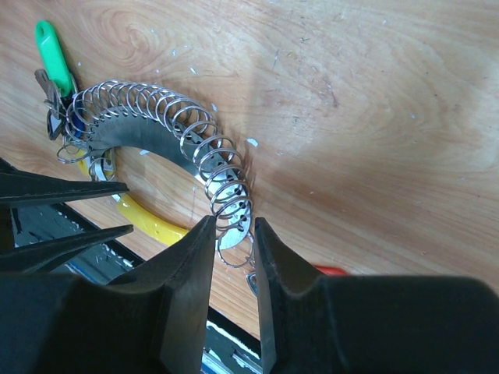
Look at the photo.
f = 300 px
Please say if the green-headed key near (49,47) is on the left or right of the tool.
Options: right | left
left
Give the along-axis distance from the fingertip plane to the green-headed key near (49,47).
Options: 4.4 in | 2.6 in
4.4 in
